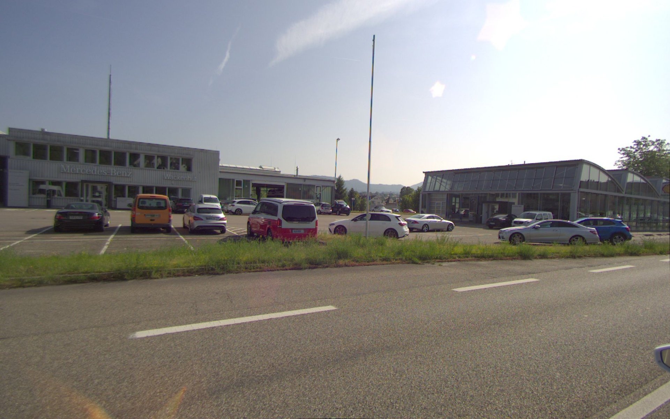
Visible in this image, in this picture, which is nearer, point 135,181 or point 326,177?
point 135,181

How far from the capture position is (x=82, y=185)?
3182cm

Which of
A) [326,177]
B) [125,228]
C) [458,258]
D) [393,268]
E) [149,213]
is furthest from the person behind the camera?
[326,177]

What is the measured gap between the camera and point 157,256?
8949mm

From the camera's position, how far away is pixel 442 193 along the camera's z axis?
174 ft

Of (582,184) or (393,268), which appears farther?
(582,184)

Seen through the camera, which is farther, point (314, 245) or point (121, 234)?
point (121, 234)

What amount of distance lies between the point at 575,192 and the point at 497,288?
106 ft

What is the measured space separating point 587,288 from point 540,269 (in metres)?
2.78

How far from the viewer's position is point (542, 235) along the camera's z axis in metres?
18.2

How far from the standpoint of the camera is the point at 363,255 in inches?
432

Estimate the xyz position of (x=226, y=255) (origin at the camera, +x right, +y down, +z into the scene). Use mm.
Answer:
(-2928, 1105, 9057)

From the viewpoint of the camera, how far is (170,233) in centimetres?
1634

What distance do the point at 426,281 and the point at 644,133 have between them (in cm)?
9070

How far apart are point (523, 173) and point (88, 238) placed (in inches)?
1540

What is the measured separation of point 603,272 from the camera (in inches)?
379

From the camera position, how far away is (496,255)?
1280 centimetres

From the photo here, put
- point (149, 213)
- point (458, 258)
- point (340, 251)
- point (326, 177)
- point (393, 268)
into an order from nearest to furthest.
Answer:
point (393, 268)
point (340, 251)
point (458, 258)
point (149, 213)
point (326, 177)

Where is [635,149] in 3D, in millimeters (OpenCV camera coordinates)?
(65264, -13128, 75242)

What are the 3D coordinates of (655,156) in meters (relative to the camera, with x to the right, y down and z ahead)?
(66.10, -11.10, 71.41)

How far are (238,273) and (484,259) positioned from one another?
8425 mm

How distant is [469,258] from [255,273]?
7.57 meters

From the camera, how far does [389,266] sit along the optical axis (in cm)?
1019
